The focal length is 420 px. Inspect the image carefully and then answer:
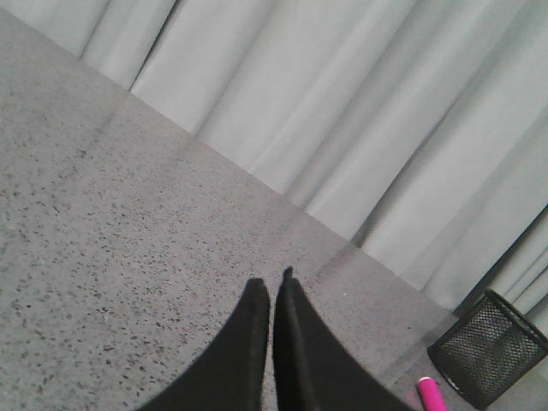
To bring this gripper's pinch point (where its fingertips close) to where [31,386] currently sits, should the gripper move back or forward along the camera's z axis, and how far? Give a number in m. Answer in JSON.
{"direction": "forward", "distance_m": 0.050}

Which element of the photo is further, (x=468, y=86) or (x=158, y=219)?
(x=468, y=86)

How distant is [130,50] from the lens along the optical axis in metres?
0.557

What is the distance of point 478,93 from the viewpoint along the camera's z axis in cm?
61.6

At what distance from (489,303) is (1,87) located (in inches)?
19.89

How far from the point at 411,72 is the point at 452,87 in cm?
6.9

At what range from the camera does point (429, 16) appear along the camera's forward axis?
0.572 meters

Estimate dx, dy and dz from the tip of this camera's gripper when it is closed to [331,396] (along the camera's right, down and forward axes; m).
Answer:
(0.009, -0.002, -0.053)

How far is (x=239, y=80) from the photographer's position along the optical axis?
0.601 metres

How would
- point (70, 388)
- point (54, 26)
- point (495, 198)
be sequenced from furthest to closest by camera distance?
point (495, 198) > point (54, 26) > point (70, 388)

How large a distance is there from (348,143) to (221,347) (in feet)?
1.870

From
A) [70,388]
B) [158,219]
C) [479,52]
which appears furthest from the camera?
[479,52]

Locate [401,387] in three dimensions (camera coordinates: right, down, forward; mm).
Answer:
(109, 172, 368)

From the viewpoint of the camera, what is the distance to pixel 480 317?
0.451 metres

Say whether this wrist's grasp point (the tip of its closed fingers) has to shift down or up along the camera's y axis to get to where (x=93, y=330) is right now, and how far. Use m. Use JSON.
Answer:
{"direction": "down", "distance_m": 0.037}

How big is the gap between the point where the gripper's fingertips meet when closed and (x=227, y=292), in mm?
204

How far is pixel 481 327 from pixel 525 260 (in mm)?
328

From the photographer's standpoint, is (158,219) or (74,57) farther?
(74,57)

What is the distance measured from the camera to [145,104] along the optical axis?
56.7 centimetres

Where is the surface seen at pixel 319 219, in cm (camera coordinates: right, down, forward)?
(7.0, 4.8, 64.8)

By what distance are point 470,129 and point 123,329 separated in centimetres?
55.7

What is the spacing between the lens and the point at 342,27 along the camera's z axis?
573 millimetres

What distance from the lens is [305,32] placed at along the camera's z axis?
0.582 m

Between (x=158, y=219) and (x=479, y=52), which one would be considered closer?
(x=158, y=219)

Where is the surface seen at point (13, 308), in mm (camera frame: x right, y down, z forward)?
(-117, 54, 191)

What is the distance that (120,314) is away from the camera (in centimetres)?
22.8

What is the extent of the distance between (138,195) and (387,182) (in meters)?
0.422
